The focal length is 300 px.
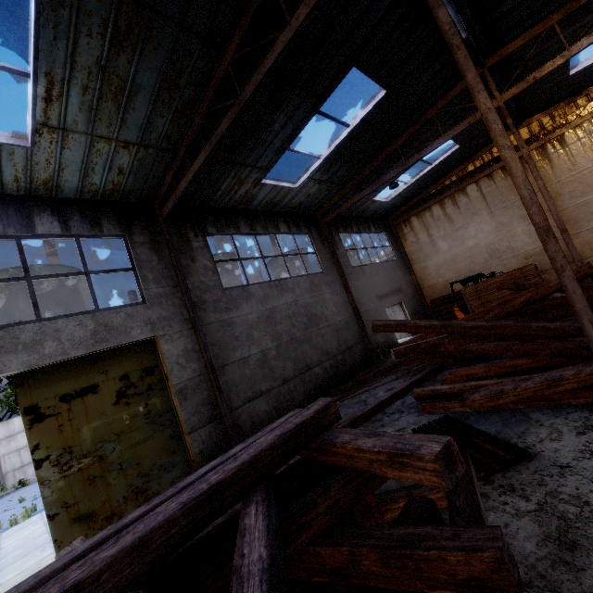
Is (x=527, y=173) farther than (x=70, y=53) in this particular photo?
Yes

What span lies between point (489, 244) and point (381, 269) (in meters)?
6.25

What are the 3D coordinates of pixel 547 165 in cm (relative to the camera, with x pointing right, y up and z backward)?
(1260, 659, -1491)

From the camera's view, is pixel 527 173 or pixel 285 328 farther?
pixel 527 173

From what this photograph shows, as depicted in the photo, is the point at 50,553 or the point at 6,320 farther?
the point at 6,320

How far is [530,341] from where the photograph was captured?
20.1 ft

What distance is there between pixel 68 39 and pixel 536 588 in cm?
896

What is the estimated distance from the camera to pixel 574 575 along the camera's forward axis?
250 cm

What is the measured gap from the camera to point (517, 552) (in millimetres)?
2867

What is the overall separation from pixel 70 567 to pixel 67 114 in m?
7.20

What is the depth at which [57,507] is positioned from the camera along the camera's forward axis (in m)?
5.85

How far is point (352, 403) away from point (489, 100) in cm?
822

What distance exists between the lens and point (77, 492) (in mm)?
6098

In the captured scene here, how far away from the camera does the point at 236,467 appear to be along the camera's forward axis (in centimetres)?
236

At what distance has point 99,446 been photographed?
657cm

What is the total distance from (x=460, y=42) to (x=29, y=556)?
41.8 feet

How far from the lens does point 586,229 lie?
47.0ft

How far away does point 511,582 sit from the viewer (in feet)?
5.17

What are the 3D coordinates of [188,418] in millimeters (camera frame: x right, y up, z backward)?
(-2834, -3199, -7785)

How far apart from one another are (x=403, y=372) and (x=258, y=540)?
9.63 meters

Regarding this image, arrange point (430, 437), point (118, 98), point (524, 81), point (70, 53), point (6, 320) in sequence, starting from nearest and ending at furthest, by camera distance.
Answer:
point (430, 437) < point (70, 53) < point (118, 98) < point (524, 81) < point (6, 320)

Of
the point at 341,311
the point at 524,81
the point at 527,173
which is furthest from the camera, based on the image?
the point at 527,173

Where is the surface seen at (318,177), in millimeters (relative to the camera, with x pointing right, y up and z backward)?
(868, 4747, -11820)
